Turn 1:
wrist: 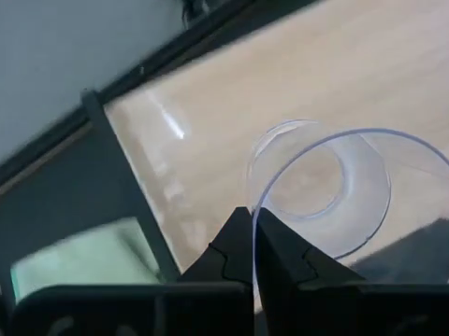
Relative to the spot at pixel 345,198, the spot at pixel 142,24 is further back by 1068 millimetres.
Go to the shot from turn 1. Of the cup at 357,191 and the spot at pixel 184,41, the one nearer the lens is the cup at 357,191.
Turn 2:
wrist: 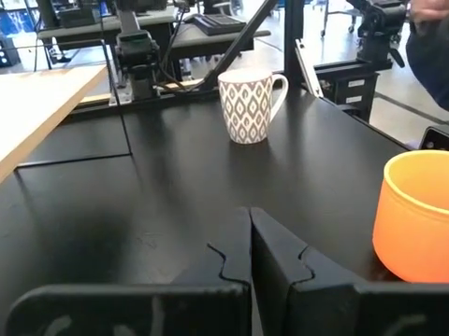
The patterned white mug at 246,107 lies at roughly 459 millimetres from the camera.
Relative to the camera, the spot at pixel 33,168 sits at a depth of 493 millimetres.
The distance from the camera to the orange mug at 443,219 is 202 millimetres.
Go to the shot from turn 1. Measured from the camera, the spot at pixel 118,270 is 325 millimetres away.
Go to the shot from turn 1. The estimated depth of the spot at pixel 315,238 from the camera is 104 millimetres.
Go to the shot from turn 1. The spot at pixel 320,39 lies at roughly 243 millimetres from the camera.
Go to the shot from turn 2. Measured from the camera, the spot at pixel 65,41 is 1035 millimetres away.
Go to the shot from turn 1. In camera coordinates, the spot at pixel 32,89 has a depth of 1161 millimetres.
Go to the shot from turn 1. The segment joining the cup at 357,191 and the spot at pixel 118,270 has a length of 292 millimetres.
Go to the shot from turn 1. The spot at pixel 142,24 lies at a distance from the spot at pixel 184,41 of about 931 millimetres.
